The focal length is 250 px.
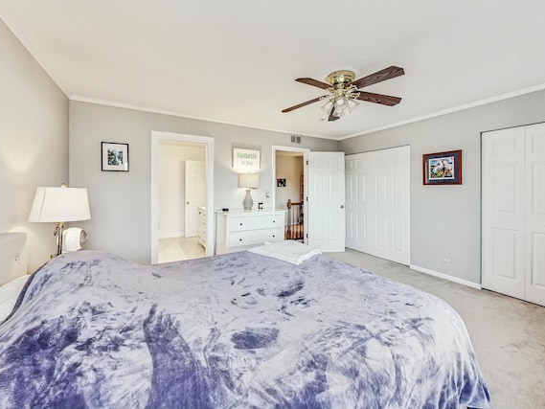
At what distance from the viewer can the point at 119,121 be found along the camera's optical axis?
10.9ft

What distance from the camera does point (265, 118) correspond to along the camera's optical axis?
390cm

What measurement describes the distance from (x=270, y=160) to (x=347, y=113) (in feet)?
5.16

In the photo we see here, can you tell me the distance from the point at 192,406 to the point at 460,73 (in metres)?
3.30

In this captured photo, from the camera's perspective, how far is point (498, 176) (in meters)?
3.16

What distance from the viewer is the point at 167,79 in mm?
2576

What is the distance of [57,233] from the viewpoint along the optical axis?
2.26 meters

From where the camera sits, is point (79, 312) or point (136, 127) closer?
point (79, 312)

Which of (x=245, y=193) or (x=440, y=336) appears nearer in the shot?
(x=440, y=336)

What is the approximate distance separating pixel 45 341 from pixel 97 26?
6.75ft

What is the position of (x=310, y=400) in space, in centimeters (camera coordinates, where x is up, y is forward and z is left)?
(-61, 78, -12)

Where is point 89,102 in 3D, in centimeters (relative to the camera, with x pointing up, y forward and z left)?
(131, 314, 233)

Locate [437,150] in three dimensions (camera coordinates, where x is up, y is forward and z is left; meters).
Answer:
(0.80, 3.76, -2.45)

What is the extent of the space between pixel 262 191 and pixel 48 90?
10.1 ft

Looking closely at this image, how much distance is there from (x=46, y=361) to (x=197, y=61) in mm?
2308

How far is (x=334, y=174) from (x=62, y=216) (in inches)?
170

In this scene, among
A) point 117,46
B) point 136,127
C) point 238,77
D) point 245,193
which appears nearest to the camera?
point 117,46

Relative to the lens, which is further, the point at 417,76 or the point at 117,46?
the point at 417,76

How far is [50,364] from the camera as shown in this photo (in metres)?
0.67

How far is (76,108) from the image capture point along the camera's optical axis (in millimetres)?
3079

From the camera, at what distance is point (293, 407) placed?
29.7 inches

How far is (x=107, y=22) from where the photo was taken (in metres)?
1.72

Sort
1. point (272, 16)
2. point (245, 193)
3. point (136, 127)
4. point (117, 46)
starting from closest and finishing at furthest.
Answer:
point (272, 16) → point (117, 46) → point (136, 127) → point (245, 193)
